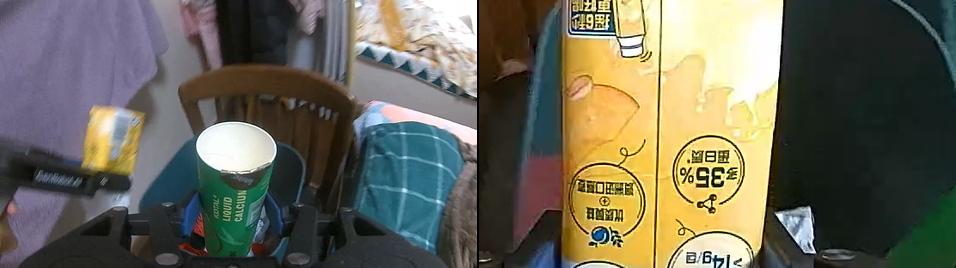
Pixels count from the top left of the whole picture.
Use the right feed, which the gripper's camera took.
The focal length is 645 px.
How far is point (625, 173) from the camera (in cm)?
10.9
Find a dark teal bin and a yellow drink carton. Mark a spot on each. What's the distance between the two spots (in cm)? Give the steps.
Dark teal bin: at (863, 118), depth ≈ 39.0 cm
Yellow drink carton: at (670, 179), depth ≈ 10.9 cm
Difference in the image plane ≈ 12.6 cm
Depth difference = 39.0 − 10.9 = 28.1 cm
Straight-line distance = √(difference in the image plane² + depth difference²) = √(12.6² + 28.1²) = 30.8 cm
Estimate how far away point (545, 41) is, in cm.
29.9
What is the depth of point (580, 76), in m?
0.11
